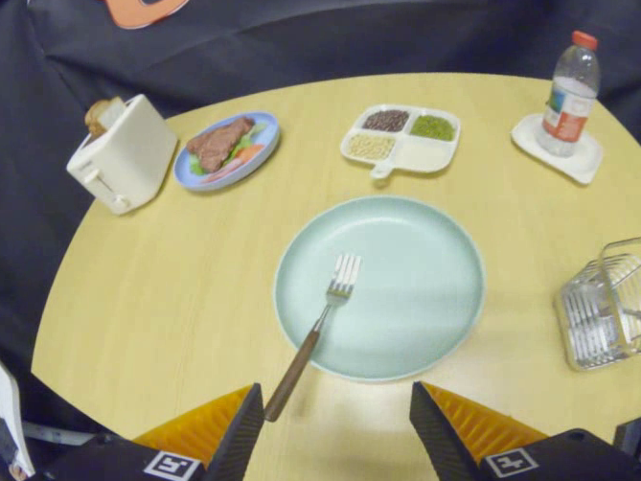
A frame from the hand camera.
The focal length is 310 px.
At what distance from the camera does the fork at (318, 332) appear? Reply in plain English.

From the look of it, the fork at (318, 332) is 26.9 centimetres from the camera.

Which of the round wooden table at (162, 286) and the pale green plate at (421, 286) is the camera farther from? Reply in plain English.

Comparing the pale green plate at (421, 286) and the round wooden table at (162, 286), the more distant object is the round wooden table.

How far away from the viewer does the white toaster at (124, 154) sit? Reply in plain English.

Along the camera's viewing axis, the white toaster at (124, 154) is 41.1 centimetres out.

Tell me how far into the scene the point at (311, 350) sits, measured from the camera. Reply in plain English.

The point at (311, 350) sits 25.4 centimetres from the camera.

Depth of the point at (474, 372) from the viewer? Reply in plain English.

The photo places the point at (474, 372) at a depth of 23.2 centimetres.

